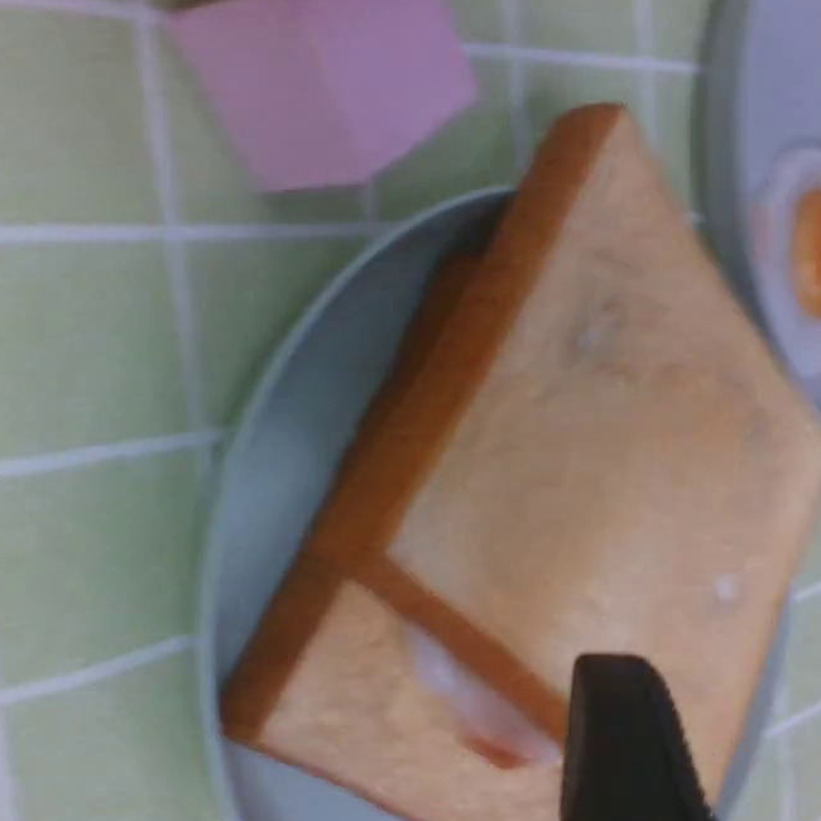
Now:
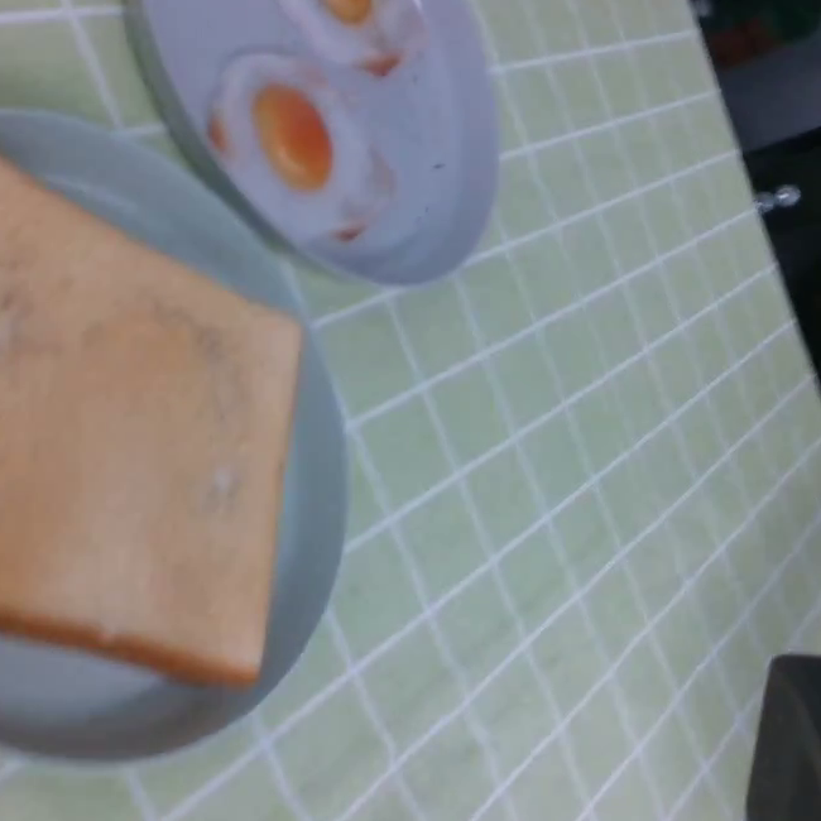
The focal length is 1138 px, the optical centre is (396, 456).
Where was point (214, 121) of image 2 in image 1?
[755, 218]
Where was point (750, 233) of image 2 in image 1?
out of view
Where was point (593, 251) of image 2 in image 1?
out of view
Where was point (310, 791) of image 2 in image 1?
out of view
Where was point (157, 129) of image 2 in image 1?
[692, 217]
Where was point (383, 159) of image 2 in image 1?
out of view
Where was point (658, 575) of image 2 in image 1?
out of view
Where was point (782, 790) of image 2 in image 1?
on the gripper
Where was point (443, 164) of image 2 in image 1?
out of view
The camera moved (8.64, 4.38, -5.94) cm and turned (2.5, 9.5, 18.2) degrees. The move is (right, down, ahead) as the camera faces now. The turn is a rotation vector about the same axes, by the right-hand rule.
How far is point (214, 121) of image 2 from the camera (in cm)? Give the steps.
Same point in image 1: (755, 218)
Lens distortion: small
With the camera's turn undone = (755, 218) rotated by (-2.5, -9.5, -18.2) degrees = (477, 209)
Disparity in x = 477 − 214 = 263 px
Pixels from centre = 477 − 396 = 81 px
Depth = (focal length × move right − pixels from centre × move ahead) / disparity = (1138 × 8.64 − 81 × (-5.94)) / 263 = (9832.32 − (-481.14)) / 263 = 10313.46 / 263 = 39.2 cm
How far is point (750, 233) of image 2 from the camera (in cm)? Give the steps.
Same point in image 1: out of view, so can't triangulate
Estimated depth ≈ 72.0 cm
